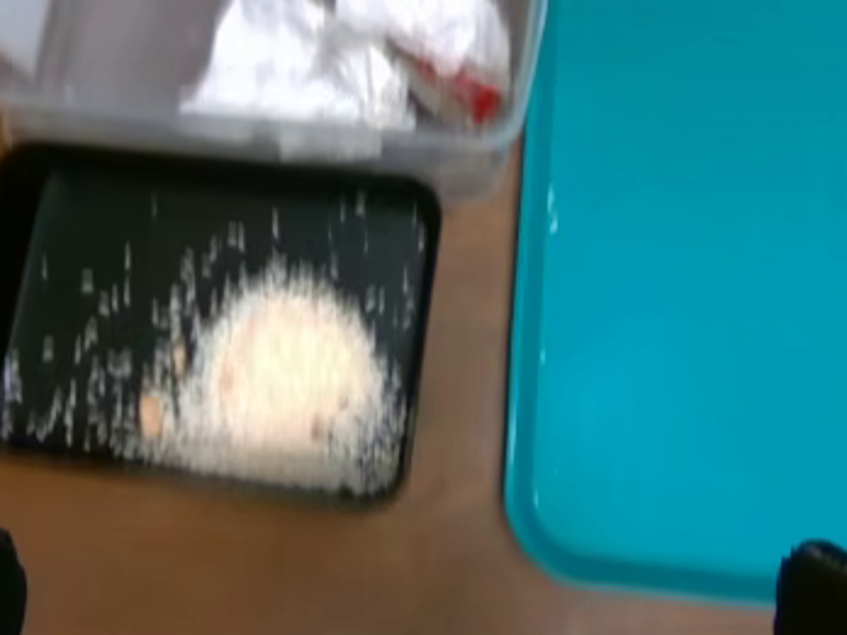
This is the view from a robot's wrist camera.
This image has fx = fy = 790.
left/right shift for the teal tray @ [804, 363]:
Right: 0.223m.
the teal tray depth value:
0.440m.
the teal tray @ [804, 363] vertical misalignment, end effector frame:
Down: 0.158m.
